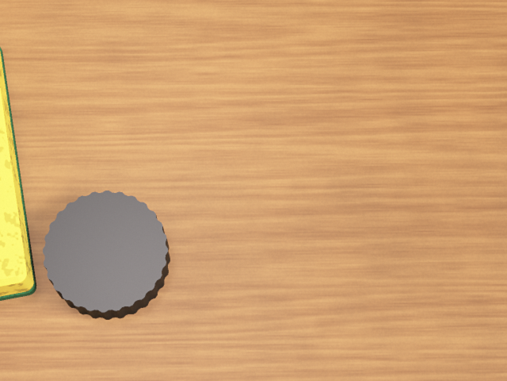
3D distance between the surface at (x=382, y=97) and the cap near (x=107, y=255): 13 centimeters
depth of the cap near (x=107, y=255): 46 centimeters
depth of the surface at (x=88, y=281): 45 centimeters
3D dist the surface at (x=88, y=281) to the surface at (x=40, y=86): 9 centimeters
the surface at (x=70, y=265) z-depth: 45 centimeters
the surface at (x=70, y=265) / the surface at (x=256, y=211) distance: 8 centimeters
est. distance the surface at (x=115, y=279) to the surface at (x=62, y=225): 3 centimeters
